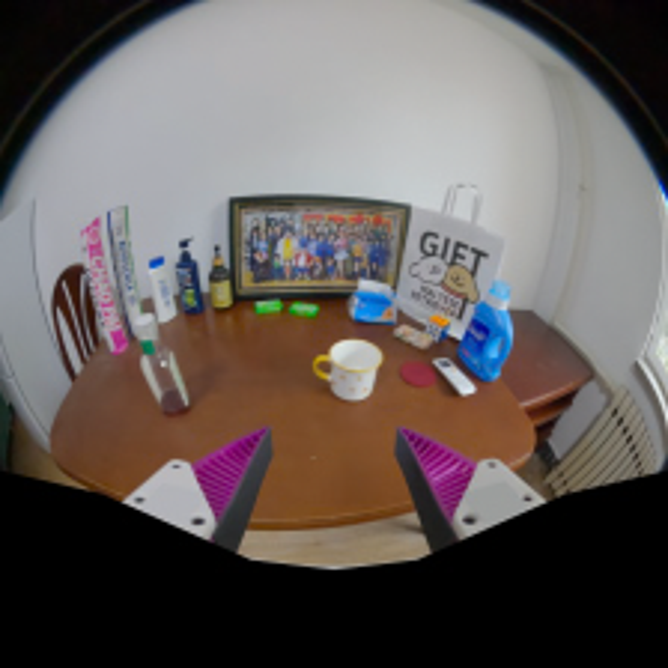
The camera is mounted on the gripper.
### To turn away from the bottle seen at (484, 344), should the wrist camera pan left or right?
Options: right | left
left

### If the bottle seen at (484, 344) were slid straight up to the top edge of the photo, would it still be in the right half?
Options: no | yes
yes

